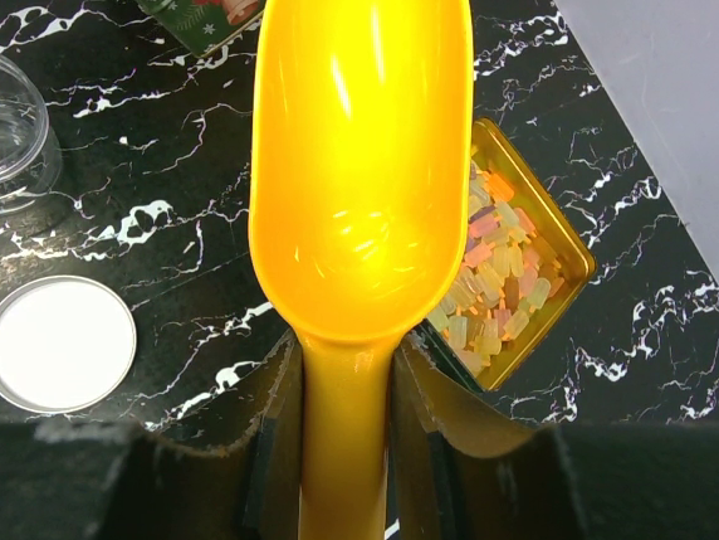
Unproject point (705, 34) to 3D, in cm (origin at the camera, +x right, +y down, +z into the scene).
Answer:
(33.4, -22.7, 47.8)

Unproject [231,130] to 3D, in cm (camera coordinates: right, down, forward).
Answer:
(-10.1, -11.0, 38.9)

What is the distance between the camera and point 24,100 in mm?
333

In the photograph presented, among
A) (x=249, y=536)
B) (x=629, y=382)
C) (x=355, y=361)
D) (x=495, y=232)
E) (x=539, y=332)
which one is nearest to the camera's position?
(x=249, y=536)

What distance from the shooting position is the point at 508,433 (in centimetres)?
7.3

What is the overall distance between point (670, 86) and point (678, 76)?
0.46 inches

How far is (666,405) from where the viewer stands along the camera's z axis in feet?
1.625

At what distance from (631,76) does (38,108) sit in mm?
569

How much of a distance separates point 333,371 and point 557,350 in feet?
1.294

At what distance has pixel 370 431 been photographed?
0.394 ft

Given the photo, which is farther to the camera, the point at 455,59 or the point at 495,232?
the point at 495,232

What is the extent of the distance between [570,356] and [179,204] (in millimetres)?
370

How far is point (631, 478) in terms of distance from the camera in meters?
0.032

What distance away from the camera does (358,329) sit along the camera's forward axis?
4.61 inches

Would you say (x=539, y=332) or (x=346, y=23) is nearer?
(x=346, y=23)

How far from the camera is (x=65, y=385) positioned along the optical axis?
30.3 centimetres

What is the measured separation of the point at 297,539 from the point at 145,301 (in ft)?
0.841

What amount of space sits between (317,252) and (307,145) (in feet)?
0.095

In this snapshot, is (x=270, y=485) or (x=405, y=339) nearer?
(x=270, y=485)

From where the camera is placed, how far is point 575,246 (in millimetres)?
434

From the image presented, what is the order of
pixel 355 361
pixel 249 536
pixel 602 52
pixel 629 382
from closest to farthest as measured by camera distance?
pixel 249 536 < pixel 355 361 < pixel 629 382 < pixel 602 52

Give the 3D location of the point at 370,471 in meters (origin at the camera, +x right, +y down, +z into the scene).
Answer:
(0.003, 0.049, 0.120)

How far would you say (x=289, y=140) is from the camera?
0.431 ft
